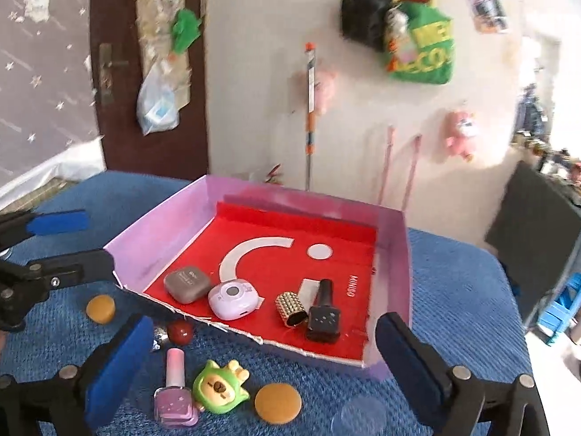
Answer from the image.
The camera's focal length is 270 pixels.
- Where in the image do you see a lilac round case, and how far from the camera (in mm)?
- (234, 300), 275 mm
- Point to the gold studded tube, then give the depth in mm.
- (291, 309), 269 mm
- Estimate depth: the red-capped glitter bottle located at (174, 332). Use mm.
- 246 mm
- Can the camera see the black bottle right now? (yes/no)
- yes
